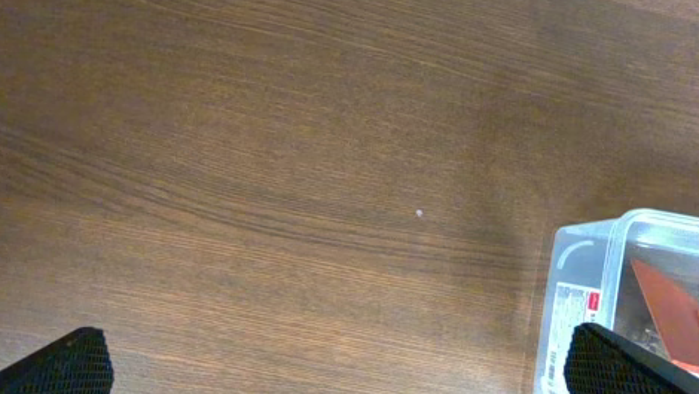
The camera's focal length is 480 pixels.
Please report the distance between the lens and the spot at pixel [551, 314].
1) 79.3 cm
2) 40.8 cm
2
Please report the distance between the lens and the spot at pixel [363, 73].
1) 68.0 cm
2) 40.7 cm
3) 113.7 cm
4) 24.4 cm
2
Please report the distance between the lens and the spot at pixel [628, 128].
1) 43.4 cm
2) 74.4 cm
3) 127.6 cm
1
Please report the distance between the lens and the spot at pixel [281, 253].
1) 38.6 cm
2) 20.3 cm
1
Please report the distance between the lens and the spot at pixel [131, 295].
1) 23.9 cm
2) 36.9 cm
2
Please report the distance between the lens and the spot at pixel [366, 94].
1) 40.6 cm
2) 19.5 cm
1
